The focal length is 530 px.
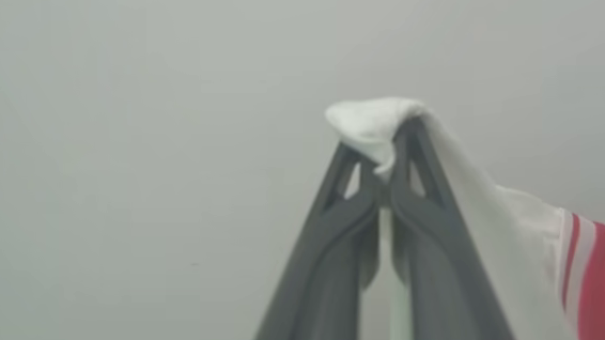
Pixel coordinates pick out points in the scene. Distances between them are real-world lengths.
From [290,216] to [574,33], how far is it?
456mm

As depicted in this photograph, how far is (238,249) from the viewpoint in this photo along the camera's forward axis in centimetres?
67.2

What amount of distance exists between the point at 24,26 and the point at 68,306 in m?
0.317

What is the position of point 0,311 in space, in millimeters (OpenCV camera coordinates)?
(-329, 153, 666)

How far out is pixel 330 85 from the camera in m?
0.643

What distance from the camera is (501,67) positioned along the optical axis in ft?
2.151

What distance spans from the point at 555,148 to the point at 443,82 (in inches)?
7.54

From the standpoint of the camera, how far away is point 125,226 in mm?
657

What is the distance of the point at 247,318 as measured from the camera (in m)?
0.690

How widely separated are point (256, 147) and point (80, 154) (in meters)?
0.190

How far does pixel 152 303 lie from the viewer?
677mm

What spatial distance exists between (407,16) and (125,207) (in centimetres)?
40.3

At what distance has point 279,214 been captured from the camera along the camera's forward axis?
0.668 meters

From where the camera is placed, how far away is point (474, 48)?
64.8cm

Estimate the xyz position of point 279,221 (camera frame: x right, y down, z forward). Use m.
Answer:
(-0.025, 0.062, 0.670)

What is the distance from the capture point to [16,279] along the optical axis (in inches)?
25.97

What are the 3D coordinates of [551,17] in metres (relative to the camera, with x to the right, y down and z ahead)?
(0.336, -0.205, 0.648)

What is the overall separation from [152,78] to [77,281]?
0.804 ft
